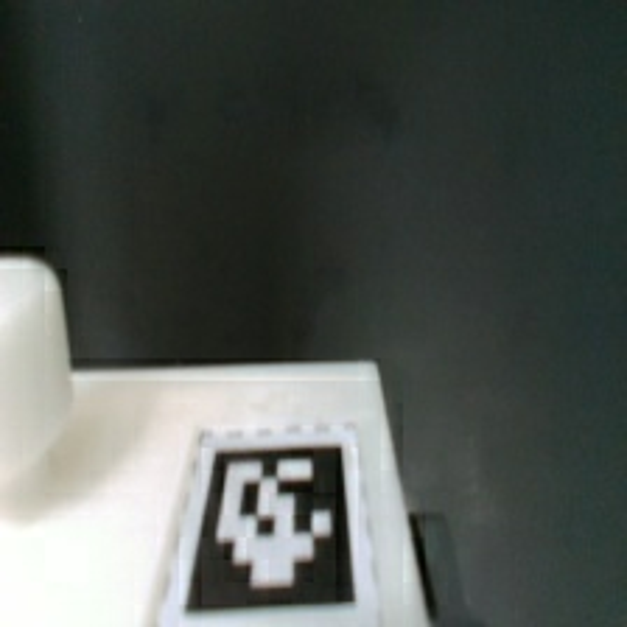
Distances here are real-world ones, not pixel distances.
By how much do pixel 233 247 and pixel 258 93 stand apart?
0.089ft

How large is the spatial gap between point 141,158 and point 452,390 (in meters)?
0.105

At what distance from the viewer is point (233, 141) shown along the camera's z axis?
0.129 m

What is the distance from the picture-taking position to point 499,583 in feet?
0.522

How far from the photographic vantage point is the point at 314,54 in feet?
0.410

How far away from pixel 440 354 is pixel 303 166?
0.055 m

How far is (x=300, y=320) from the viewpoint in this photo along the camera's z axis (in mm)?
139

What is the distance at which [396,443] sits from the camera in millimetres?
148

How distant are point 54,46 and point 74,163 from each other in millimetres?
19

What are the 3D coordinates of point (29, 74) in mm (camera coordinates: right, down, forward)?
(-81, -37, 125)

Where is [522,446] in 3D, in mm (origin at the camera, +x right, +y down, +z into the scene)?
(69, 26, 149)

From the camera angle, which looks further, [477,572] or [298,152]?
[477,572]

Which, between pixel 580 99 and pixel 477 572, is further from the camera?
pixel 477 572

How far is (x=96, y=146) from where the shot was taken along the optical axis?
0.129 meters

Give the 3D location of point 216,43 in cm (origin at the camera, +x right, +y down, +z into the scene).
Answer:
(-2.8, -4.2, 12.4)

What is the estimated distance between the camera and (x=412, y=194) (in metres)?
0.133

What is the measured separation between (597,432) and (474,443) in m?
0.041

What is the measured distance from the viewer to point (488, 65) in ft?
0.414

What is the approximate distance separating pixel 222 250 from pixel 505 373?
9.3cm

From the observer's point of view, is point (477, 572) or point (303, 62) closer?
point (303, 62)

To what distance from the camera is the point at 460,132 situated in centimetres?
13.0
